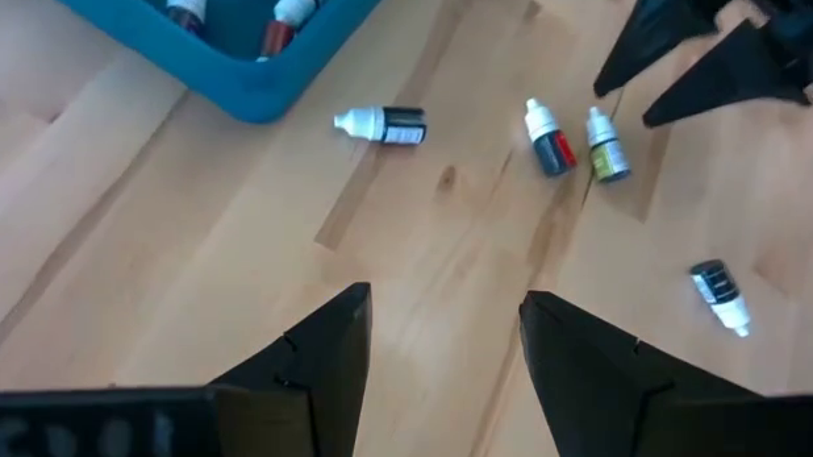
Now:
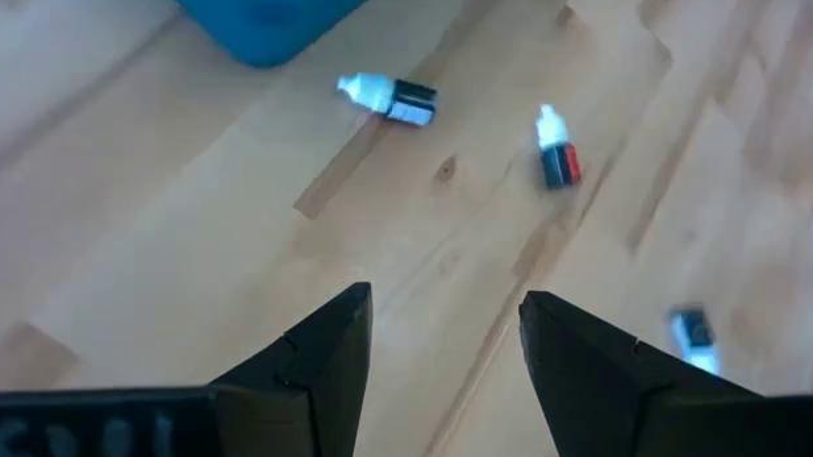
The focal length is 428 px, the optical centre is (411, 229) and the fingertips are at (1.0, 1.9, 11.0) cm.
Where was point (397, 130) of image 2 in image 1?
[395, 153]
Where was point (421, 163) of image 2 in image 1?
[423, 178]
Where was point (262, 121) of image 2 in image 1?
[272, 170]
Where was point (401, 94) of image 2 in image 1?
[392, 119]
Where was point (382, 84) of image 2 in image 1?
[372, 115]
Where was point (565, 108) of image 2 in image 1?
[547, 98]
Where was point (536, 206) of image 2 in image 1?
[537, 195]
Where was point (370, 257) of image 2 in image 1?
[391, 273]
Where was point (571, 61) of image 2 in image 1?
[546, 52]
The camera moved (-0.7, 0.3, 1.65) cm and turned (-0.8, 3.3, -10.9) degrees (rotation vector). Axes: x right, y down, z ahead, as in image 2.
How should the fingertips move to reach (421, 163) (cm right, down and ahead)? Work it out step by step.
Match in image 1: (423, 178)
Lens distortion: small
Without the rotation = (423, 178) rotated by (0.8, -3.3, 10.9) degrees = (408, 173)
Parallax in x = 408 - 421 = -13 px
Pixels from centre = 408 - 411 = -3 px
Depth = (focal length * move right - pixels from centre * move ahead) / parallax = (428 * (-0.7) - (-3) * 1.65) / (-13) = (-299.6 - (-4.95)) / (-13) = -294.65 / (-13) = 22.7 cm
Right of the camera = (x - centre x) * depth / focal length = (421 - 411) * 22.7 / 428 = 0.5 cm
Down from the camera = (y - centre y) * depth / focal length = (163 - 229) * 22.7 / 428 = -3.5 cm
Offset = (right, down, depth) - fingertips = (0.5, -3.5, 22.7) - (1.0, 1.9, 11.0) = (-0.5, -5.4, 11.7) cm
Between the fingers? no
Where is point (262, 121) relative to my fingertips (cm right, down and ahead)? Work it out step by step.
Match in image 1: (272, 170)
Lens distortion: small
Without the rotation = (272, 170) rotated by (0.8, -3.3, 10.9) degrees = (259, 135)
Parallax in y = 135 - 121 = 14 px
Pixels from centre = 135 - 229 = -94 px
Depth = (focal length * move down - pixels from centre * move ahead) / parallax = (428 * 0.3 - (-94) * 1.65) / 14 = (128.4 - (-155.1)) / 14 = 283.5 / 14 = 20.2 cm
Right of the camera = (x - centre x) * depth / focal length = (262 - 411) * 20.2 / 428 = -7.0 cm
Down from the camera = (y - centre y) * depth / focal length = (121 - 229) * 20.2 / 428 = -5.1 cm
Offset = (right, down, depth) - fingertips = (-7.0, -5.1, 20.2) - (1.0, 1.9, 11.0) = (-8.0, -7.0, 9.2) cm
Between the fingers? no
